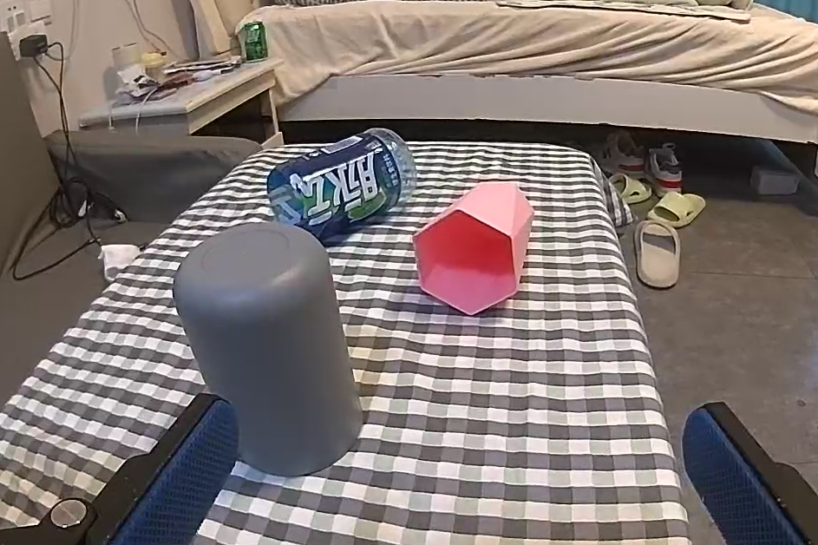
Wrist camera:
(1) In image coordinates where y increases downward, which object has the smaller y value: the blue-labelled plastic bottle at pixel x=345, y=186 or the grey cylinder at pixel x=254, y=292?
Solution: the blue-labelled plastic bottle
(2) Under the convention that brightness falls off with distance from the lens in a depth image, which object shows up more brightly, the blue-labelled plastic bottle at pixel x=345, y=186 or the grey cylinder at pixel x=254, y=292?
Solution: the grey cylinder
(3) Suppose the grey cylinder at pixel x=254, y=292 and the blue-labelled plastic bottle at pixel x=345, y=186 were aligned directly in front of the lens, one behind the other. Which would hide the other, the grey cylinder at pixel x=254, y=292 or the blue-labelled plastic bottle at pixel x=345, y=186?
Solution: the grey cylinder
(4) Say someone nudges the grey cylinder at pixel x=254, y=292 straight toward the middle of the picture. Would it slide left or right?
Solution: right
